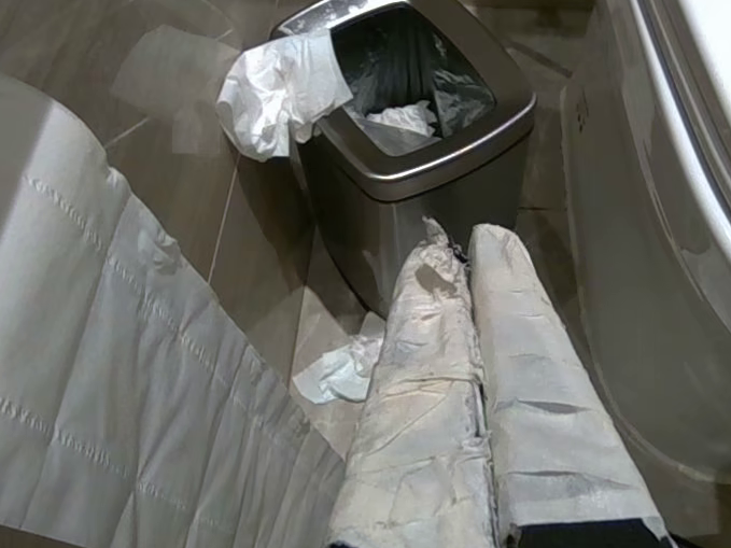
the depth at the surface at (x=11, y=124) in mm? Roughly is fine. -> ~173 mm.
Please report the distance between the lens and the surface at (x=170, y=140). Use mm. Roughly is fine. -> ~483 mm.
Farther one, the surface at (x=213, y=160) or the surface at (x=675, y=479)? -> The surface at (x=675, y=479).
